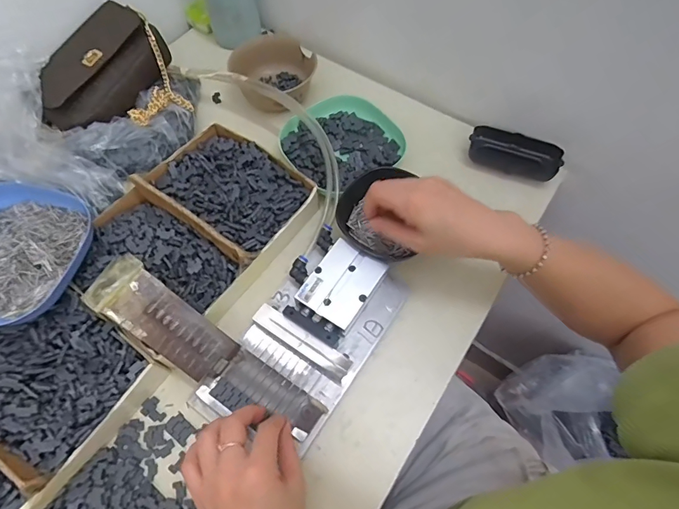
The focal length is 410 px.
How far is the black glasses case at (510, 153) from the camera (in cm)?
51.7
